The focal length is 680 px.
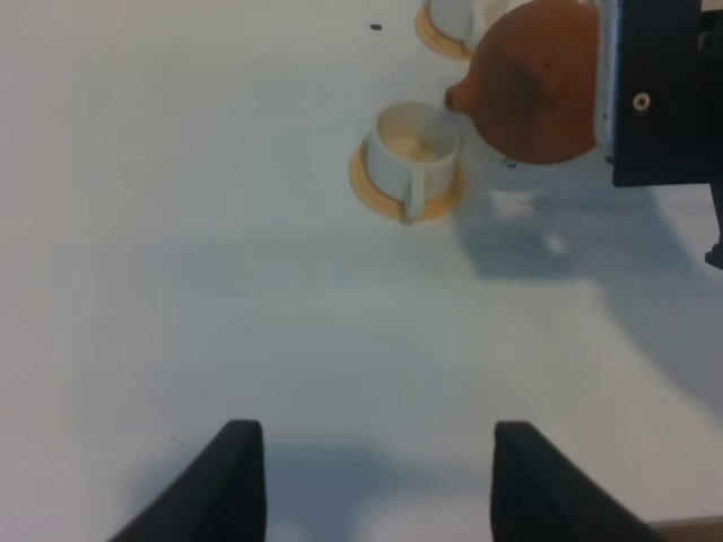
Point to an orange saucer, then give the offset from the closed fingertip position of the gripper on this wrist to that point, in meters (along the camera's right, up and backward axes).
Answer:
(377, 197), offset (0.002, 0.075, -0.266)

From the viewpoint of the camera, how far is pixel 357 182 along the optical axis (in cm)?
39.8

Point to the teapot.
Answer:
(532,85)

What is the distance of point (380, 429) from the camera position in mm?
319

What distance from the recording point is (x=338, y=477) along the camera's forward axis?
306 mm

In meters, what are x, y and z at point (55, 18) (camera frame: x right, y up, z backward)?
(-0.208, 0.171, -0.461)

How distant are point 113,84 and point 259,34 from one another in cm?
10.3

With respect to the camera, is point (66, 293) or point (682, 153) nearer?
point (682, 153)

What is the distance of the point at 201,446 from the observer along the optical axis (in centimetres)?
31.0

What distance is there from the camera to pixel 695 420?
13.19 inches

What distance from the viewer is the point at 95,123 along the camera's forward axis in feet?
1.348

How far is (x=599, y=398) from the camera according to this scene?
13.28 inches

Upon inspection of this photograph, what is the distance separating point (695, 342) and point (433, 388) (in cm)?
14.2

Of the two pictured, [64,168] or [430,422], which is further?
[64,168]

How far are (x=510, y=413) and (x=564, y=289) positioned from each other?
8.2 cm

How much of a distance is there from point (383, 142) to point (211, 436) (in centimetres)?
18.9

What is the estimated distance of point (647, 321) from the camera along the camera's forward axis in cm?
36.5

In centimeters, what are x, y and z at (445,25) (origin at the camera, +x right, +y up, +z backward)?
(5.3, 17.1, -47.2)
